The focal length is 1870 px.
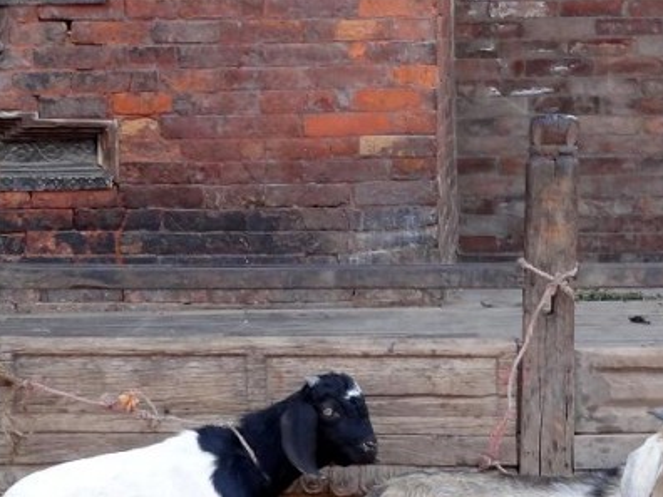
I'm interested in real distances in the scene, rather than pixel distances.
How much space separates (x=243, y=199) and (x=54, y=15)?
45.3 inches

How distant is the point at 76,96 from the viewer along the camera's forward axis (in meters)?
8.30

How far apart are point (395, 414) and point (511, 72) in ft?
14.4

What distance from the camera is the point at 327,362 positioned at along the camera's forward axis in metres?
6.14

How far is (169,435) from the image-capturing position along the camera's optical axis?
6.18 meters

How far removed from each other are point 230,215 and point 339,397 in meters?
2.62

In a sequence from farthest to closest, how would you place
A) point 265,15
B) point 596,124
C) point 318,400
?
point 596,124
point 265,15
point 318,400

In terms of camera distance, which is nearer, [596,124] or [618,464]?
[618,464]

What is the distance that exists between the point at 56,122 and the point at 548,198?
9.73ft

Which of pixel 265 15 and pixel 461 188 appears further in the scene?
pixel 461 188

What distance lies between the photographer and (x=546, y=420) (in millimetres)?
6073

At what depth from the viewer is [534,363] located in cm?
605

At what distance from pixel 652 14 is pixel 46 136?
140 inches

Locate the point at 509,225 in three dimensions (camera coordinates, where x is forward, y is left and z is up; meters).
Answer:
(10.22, -0.98, 0.13)

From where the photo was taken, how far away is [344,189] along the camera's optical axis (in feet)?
26.9

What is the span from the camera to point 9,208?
8.38 meters

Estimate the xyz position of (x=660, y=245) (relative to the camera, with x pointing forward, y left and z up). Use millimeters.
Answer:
(10142, -1804, 17)

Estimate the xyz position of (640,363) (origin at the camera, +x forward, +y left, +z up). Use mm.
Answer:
(6068, -1012, -380)

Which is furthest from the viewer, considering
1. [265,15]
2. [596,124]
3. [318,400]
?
[596,124]

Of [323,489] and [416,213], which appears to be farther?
[416,213]

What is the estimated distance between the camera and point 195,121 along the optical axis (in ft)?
27.0

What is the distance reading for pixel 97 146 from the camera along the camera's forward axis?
835 centimetres

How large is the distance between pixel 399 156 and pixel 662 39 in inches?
101
